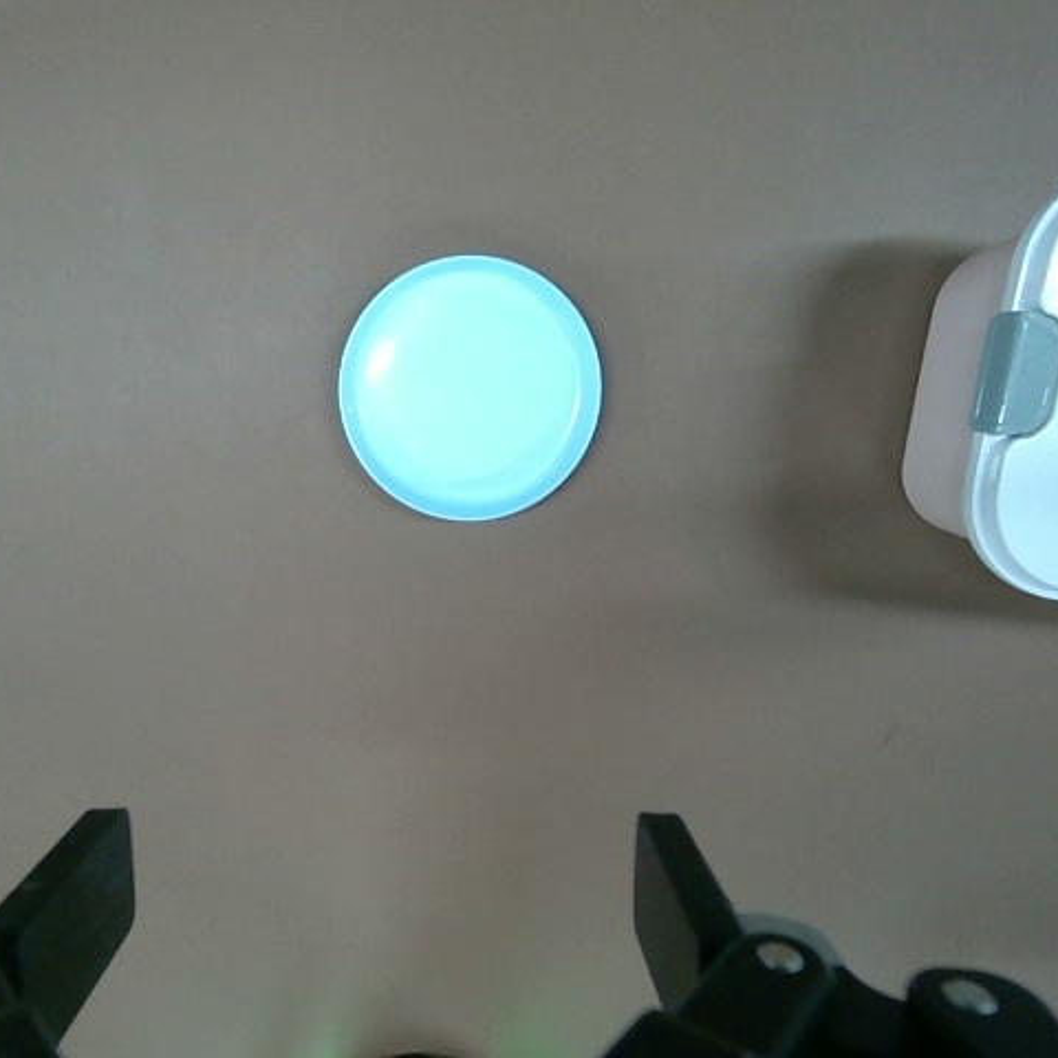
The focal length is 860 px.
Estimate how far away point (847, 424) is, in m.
0.613
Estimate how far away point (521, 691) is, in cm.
65.6
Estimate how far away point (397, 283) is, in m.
0.597
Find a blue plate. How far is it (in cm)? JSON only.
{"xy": [470, 369], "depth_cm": 61.3}
